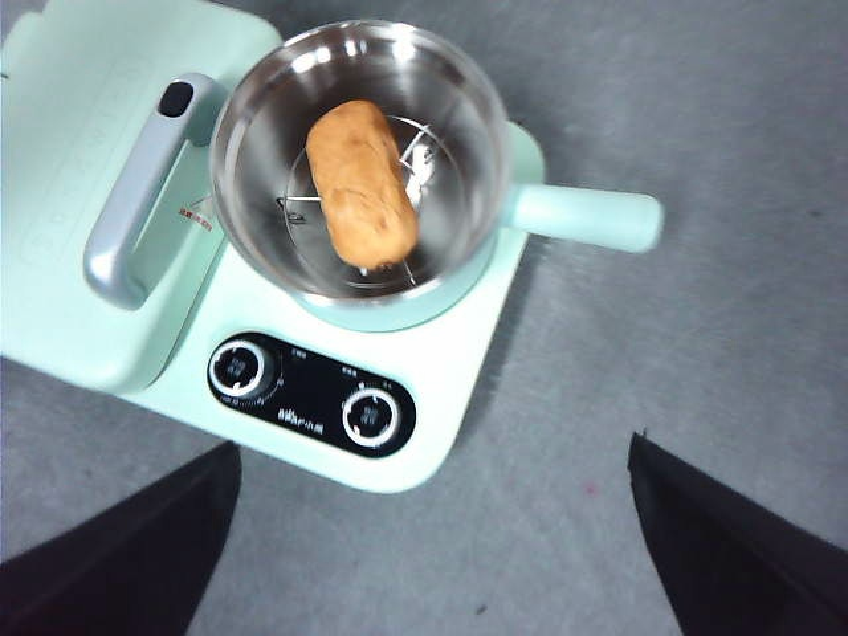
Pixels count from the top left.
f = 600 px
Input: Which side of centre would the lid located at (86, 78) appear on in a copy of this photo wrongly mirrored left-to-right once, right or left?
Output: right
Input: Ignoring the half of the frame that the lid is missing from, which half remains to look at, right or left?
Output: left
